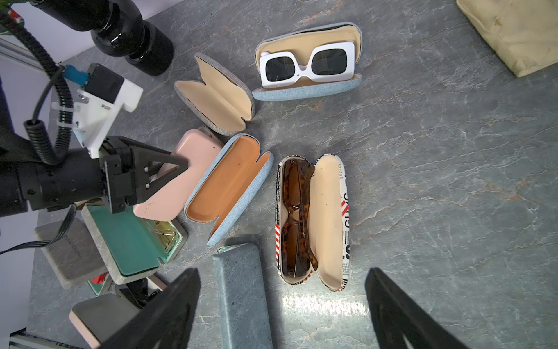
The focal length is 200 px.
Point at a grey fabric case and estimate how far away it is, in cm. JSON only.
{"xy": [218, 93], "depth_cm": 36.8}
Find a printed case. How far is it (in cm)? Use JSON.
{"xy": [328, 217], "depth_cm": 25.8}
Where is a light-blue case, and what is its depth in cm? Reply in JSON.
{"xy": [305, 90], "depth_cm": 26.3}
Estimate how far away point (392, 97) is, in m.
0.277
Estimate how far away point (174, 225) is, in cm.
35.5
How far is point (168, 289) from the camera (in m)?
0.080
